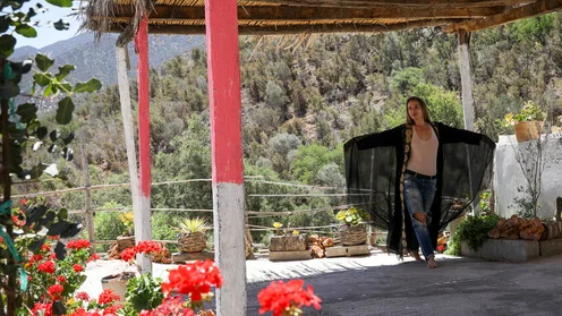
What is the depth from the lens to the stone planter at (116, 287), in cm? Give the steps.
Edge pixels: (102, 277), (133, 277)
Physical span across the line of sight ≈ 23.0 cm
Span in pixels = 133 - 102 = 31 px
Focal length ≈ 610 px
Depth = focal length × physical span / span in pixels = 610 × 23.0 / 31 = 452.6 cm
